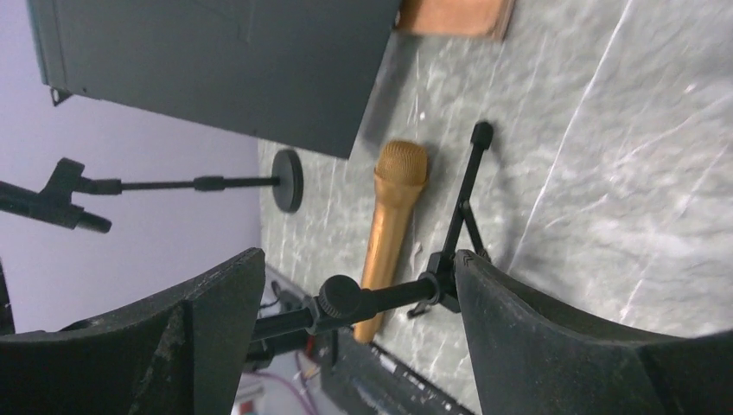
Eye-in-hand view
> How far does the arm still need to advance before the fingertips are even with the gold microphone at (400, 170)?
148 mm
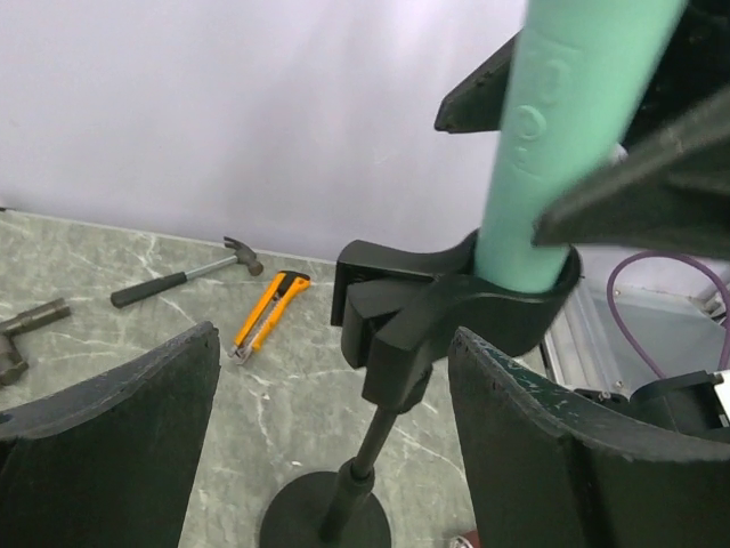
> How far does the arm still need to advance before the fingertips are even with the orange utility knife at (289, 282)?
276 mm
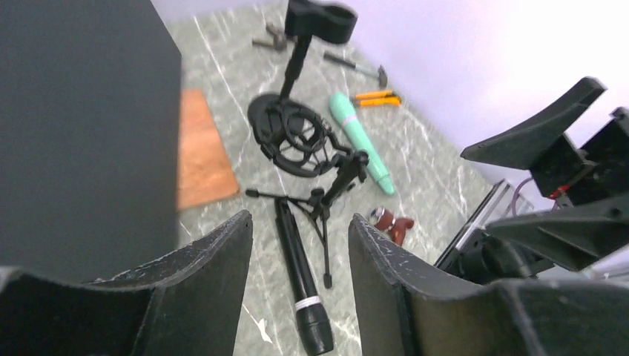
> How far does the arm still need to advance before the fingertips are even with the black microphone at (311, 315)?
47 mm
